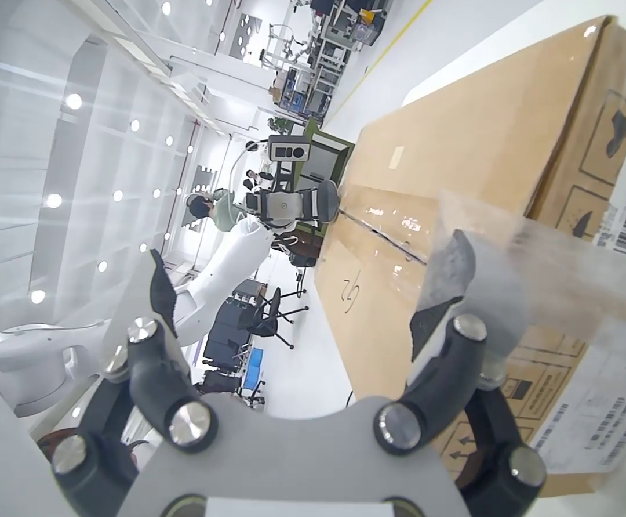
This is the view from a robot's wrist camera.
Distance of the surface at column 441, row 39 from the lens? Answer in a sentence. It's roughly 1967 millimetres from the lens.
Depth estimate for the surface at column 216, row 412, please. Tell me briefly. 62 millimetres from the camera.
Is the separation between the surface at column 241, row 412 and the camera under 31 millimetres? No.
